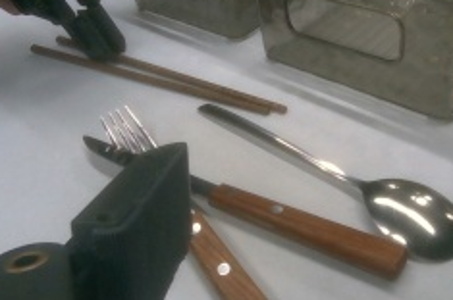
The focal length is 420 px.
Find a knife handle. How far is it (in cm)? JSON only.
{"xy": [365, 250], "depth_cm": 17.8}
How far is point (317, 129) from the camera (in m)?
0.26
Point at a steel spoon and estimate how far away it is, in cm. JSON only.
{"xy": [415, 216], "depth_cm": 20.0}
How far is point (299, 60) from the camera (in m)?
0.29
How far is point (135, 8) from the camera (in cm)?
42.0
